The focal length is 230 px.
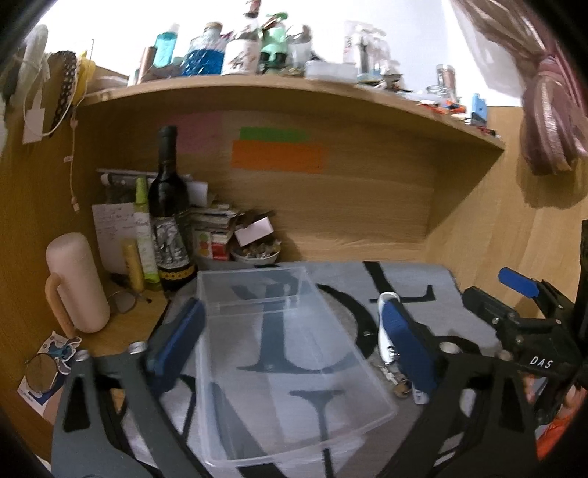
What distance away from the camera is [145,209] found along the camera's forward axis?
0.315 m

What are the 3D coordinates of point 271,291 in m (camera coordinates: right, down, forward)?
(-0.034, 0.079, 0.344)

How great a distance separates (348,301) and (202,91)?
416 mm

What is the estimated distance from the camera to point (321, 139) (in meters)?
0.448

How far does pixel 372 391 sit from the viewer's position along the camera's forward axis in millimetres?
169

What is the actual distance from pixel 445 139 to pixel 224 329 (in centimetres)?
59.3

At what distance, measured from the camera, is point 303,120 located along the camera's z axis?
1.402 ft

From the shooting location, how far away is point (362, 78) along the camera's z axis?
0.770 ft

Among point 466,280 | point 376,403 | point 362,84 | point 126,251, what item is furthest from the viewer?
point 466,280

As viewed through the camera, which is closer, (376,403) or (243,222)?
(376,403)

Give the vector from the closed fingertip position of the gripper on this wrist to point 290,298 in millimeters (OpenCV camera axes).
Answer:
(-3, 60, 228)

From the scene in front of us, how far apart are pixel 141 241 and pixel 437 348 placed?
0.423 m

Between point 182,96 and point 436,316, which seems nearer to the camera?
point 182,96

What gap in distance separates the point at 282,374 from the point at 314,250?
0.347 m

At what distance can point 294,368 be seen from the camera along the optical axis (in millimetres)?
258

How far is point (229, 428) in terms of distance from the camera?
0.169 m

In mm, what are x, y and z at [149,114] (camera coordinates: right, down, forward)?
(-327, -286, 375)

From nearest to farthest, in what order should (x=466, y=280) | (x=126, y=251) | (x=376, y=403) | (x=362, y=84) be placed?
(x=376, y=403) → (x=362, y=84) → (x=126, y=251) → (x=466, y=280)

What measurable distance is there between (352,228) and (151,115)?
1.823 ft

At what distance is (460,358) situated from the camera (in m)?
0.057

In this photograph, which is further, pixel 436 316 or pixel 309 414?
pixel 436 316

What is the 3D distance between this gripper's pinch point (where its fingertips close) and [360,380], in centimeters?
14.3

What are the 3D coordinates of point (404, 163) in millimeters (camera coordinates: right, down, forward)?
(272, -188, 483)

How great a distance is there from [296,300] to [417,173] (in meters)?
0.434

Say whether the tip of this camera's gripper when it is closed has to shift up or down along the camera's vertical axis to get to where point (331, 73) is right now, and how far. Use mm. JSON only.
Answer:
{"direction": "up", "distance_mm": 229}

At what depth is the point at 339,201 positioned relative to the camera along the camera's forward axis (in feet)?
1.675

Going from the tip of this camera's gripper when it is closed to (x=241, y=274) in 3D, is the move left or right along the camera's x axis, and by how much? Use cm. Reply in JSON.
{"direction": "left", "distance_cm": 7.5}
